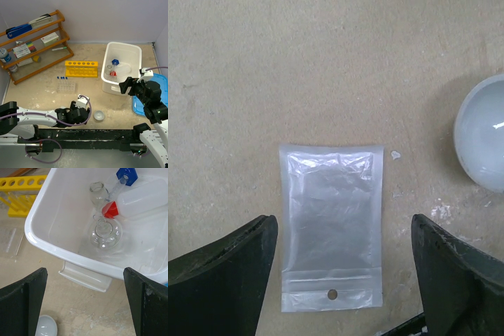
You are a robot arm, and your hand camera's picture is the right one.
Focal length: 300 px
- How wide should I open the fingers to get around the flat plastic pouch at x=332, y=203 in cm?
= 5.8
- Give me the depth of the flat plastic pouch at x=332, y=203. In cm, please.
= 17.9
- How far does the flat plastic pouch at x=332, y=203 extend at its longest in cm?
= 9.7
